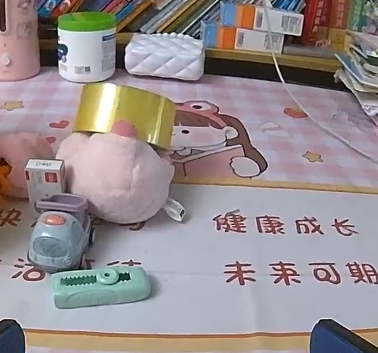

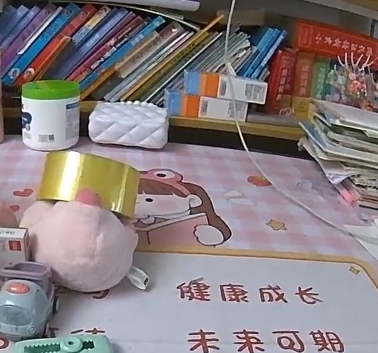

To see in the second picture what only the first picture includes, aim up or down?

down

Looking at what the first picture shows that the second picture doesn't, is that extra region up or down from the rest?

down

